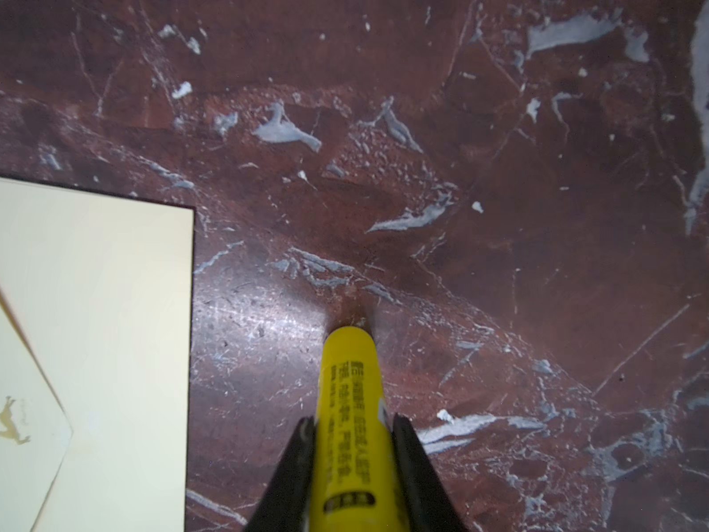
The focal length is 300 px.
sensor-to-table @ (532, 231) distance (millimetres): 134
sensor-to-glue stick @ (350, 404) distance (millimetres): 91
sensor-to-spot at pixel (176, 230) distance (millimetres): 123
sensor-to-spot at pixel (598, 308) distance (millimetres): 147
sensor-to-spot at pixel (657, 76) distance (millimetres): 119
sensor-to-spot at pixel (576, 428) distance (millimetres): 166
